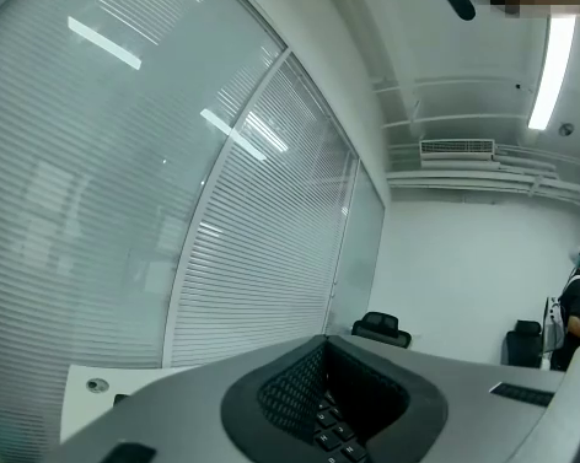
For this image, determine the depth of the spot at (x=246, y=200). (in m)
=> 0.77
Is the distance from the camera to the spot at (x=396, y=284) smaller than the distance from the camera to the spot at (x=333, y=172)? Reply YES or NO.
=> NO
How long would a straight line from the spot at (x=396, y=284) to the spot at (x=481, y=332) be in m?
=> 1.17
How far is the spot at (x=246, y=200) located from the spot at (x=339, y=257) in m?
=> 0.87
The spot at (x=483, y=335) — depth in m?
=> 1.16
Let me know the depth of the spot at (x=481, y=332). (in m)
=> 1.20
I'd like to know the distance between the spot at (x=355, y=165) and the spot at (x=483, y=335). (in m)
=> 2.32
